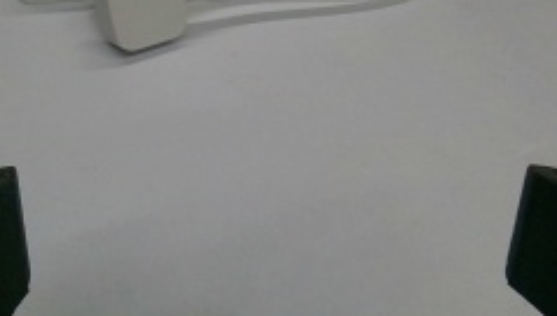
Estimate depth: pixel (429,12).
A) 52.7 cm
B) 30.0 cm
B
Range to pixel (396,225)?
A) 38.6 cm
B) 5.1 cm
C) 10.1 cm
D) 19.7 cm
D
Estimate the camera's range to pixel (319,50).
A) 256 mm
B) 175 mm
A
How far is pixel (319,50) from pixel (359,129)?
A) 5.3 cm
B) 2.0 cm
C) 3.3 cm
A
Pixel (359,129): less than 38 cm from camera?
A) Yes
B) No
A
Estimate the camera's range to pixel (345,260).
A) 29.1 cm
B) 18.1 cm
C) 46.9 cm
B
